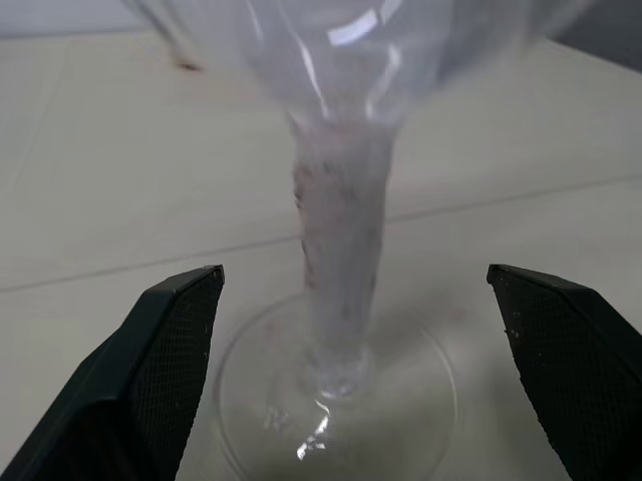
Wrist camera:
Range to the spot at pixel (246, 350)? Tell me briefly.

About 4.7 inches.

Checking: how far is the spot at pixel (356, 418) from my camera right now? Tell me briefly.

Roughly 4.2 inches.

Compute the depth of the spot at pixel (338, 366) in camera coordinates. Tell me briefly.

4.5 inches from the camera.

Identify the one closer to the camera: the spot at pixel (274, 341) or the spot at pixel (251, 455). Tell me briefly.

The spot at pixel (251, 455), it seems.

